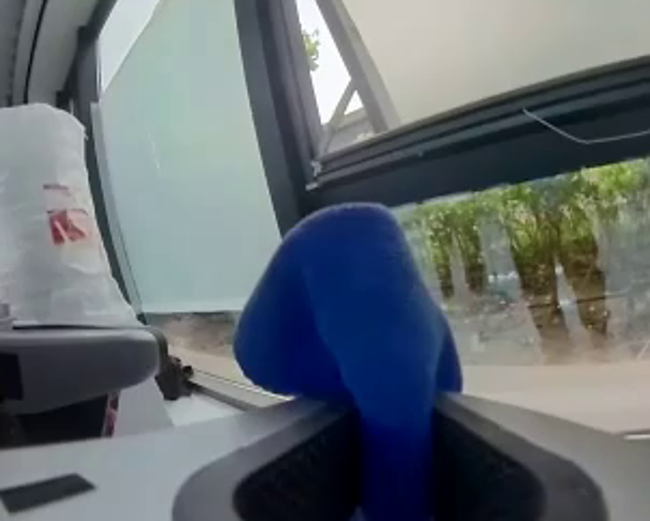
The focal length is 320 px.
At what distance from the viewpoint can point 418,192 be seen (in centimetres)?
53.6

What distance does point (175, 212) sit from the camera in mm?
1296

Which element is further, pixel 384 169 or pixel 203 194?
pixel 203 194

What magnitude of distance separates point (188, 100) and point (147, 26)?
0.529m

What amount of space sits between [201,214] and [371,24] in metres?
0.837

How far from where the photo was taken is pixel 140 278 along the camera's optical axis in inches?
70.93

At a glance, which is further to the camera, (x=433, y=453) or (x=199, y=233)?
(x=199, y=233)

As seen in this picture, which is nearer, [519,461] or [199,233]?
[519,461]

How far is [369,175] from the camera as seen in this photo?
584 mm

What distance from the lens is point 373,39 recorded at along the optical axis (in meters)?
0.712

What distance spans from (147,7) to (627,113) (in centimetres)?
171.7

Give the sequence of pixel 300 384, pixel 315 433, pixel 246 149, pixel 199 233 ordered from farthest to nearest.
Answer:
pixel 199 233 → pixel 246 149 → pixel 300 384 → pixel 315 433

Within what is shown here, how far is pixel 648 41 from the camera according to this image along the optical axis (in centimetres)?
35.6

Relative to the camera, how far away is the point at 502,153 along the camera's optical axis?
16.64 inches

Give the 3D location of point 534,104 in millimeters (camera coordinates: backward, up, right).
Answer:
(-358, 219, 287)

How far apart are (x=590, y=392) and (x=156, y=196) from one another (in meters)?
1.739

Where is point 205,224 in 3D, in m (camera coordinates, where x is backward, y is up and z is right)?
(-1.161, 0.121, -0.428)

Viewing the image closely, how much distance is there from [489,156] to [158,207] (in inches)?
54.47

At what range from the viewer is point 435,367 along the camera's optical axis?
91mm

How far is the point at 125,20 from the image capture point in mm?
1298

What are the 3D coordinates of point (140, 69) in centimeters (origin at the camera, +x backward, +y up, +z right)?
(-125.1, 80.0, -84.6)

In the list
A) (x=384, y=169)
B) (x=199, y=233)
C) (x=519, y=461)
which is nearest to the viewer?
(x=519, y=461)

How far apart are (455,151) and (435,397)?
1.537 ft
